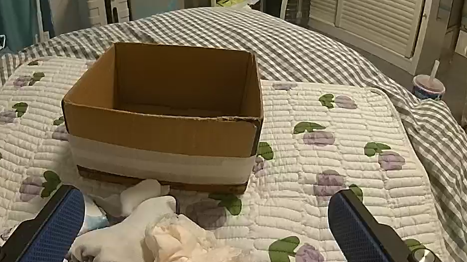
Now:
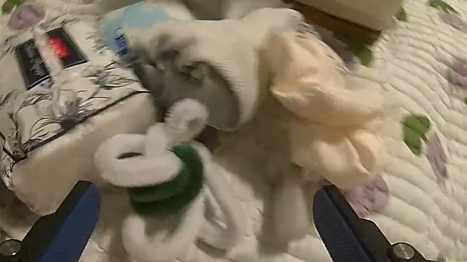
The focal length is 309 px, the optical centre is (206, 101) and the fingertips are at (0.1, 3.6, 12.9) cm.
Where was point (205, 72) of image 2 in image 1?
out of view
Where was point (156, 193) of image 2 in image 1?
out of view
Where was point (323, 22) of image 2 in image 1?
[199, 188]
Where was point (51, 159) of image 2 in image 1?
out of view
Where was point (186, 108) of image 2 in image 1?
out of view
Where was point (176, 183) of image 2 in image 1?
out of view
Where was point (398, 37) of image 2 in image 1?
[265, 177]
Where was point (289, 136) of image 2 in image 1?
out of view
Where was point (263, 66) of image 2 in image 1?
[147, 252]
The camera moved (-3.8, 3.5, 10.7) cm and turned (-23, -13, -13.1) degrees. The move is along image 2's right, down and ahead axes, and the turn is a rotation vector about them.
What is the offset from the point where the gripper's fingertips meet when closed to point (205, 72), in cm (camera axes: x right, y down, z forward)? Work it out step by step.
Match in image 1: out of view, so can't triangulate
Depth by eye ≈ 14.1 cm
Right of the camera = (x − centre x) × depth ÷ focal length = (205 − 206) × 14.1 ÷ 309 = 0.0 cm
Down from the camera = (y − centre y) × depth ÷ focal length = (72 − 101) × 14.1 ÷ 309 = -1.3 cm
From the fingertips = (right, down, depth) − fingertips = (0.0, -1.3, 14.1) − (0.1, 3.6, 12.9) = (-0.1, -4.9, 1.2) cm
Between the fingers? no
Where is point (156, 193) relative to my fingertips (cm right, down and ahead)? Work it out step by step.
Match in image 1: out of view, so can't triangulate
Depth by eye ≈ 12.7 cm
Right of the camera ≈ -2.1 cm
Down from the camera ≈ 4.0 cm
From the fingertips = (right, down, depth) − fingertips = (-2.1, 4.0, 12.7) − (0.1, 3.6, 12.9) = (-2.2, 0.4, -0.2) cm
Between the fingers? maybe
